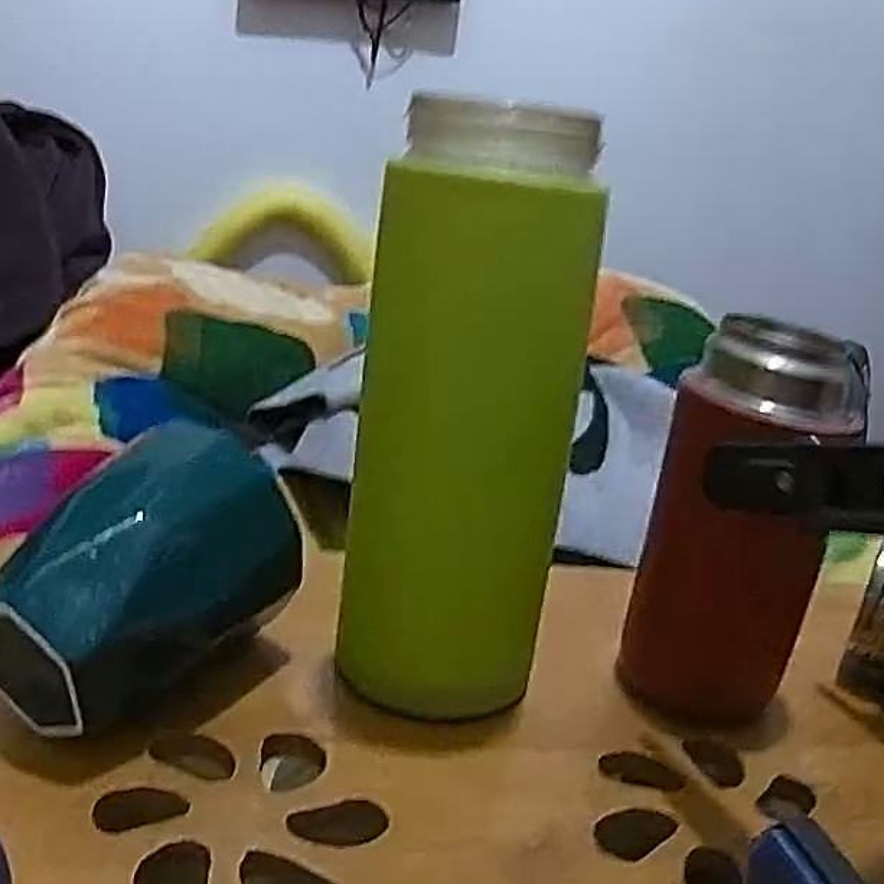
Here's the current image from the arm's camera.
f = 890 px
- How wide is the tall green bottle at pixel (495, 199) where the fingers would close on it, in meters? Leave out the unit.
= 0.059
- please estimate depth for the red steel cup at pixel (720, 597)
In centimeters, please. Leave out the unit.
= 26.0
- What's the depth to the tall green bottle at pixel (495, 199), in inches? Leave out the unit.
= 7.9
